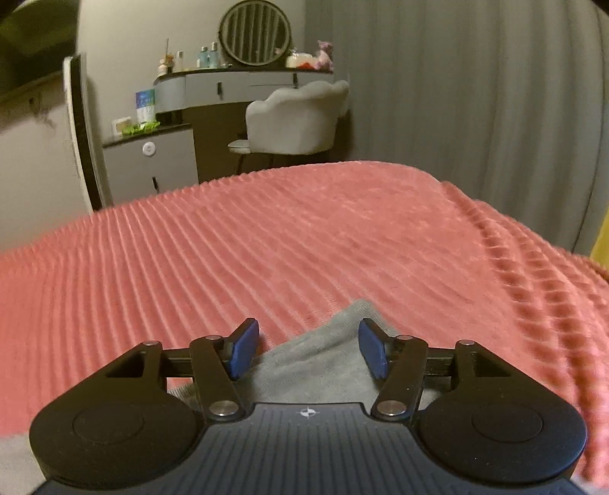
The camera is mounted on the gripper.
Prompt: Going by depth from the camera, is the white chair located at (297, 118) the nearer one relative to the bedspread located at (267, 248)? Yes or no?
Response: no

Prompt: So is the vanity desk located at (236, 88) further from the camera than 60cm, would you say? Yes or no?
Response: yes

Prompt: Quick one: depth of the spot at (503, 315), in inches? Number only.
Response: 6.2

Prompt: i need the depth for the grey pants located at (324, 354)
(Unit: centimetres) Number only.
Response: 11.9

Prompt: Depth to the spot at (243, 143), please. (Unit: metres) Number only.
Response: 1.175

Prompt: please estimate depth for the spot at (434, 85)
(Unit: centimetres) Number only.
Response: 86.2

